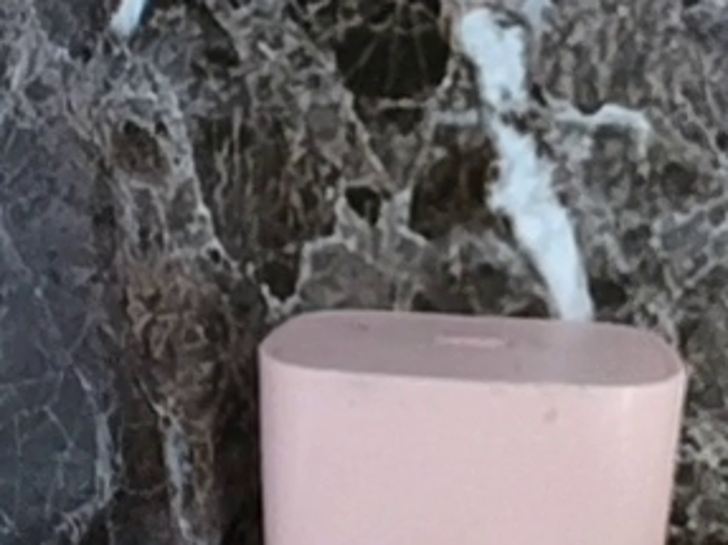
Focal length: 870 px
pixel (724,381) vs pixel (353,485) farther	Pixel (724,381).
depth of pixel (181,8)	4 in.
pixel (234,378) range from camera	4 in.
range pixel (724,381) to pixel (181,8)	3 in.
d(pixel (353,485), pixel (724,178))	2 in.
pixel (394,143) depth (from camera)	4 in.
pixel (724,178) z-depth	4 in.
